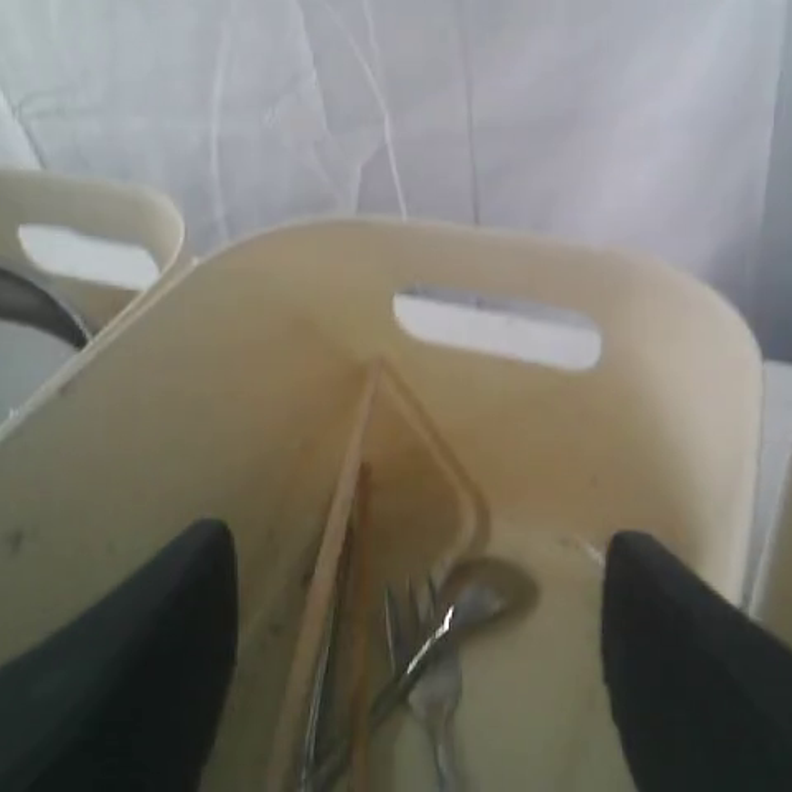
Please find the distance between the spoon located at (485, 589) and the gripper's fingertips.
The gap from the gripper tips to the spoon located at (485, 589) is around 7.8 in.
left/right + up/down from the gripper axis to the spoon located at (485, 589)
The alignment correction needed for the spoon located at (485, 589) in the gripper's own frame is 1.1 in to the right and 4.6 in down.
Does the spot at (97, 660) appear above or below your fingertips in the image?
The spot at (97, 660) appears below the fingertips in the image.
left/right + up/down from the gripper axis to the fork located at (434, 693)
To line the gripper up with the fork located at (434, 693) in its own frame, it should move 0.3 in to the right and 5.3 in down.
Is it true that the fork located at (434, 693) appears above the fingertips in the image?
No.
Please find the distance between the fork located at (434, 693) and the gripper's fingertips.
The gap from the gripper tips to the fork located at (434, 693) is around 7.2 in.
